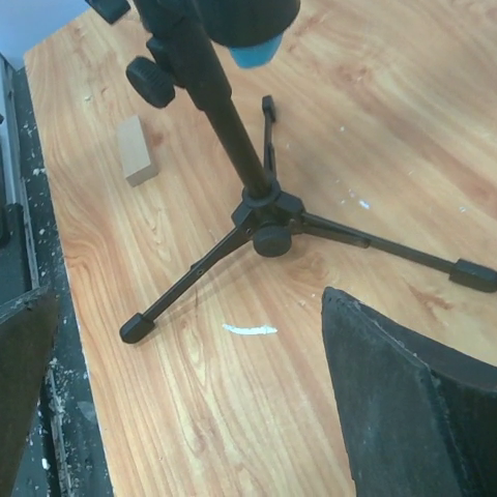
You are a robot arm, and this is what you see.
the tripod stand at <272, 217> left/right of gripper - Right
